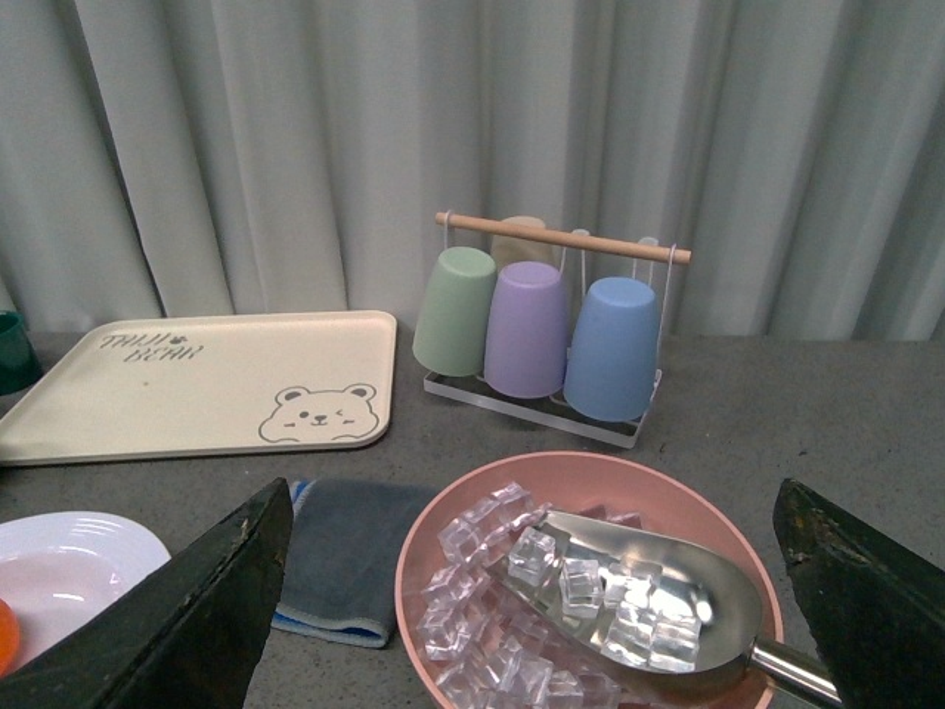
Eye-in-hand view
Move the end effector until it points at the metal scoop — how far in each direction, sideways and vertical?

Right: 114 mm, then down: 187 mm.

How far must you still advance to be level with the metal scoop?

134 mm.

